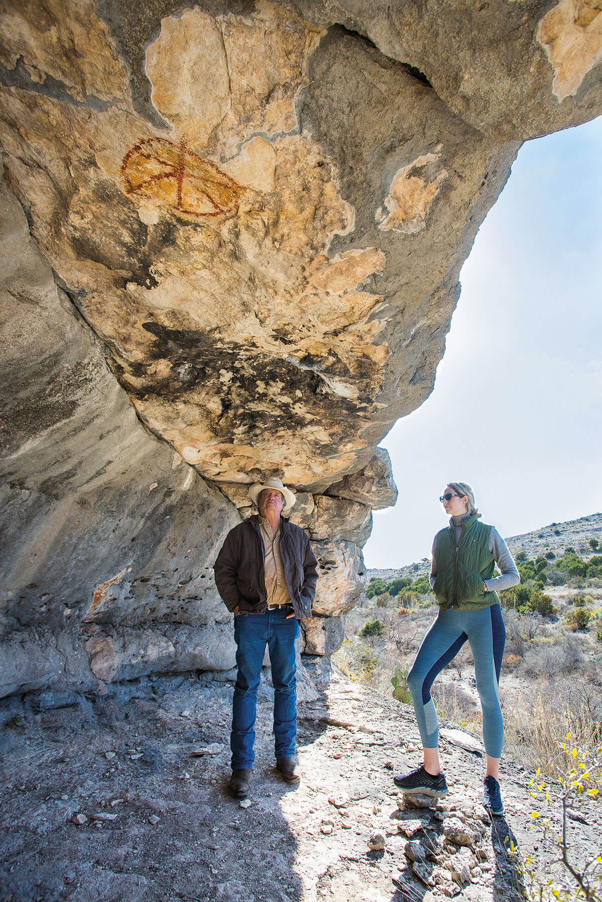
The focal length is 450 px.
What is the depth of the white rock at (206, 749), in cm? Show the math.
Edges: (189, 755), (223, 746)
Physical size ≈ 22.9 cm
Apparent size = √((223 - 189)² + (755 - 746)²) = 35 px
Distance from the camera = focal length × physical size / apparent size = 450 × 22.9 / 35 = 294.4 cm
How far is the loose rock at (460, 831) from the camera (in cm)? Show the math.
Edges: (444, 820), (473, 843)
Physical size ≈ 17.9 cm
Apparent size = √((473 - 444)² + (843 - 820)²) = 37 px
Distance from the camera = focal length × physical size / apparent size = 450 × 17.9 / 37 = 217.7 cm
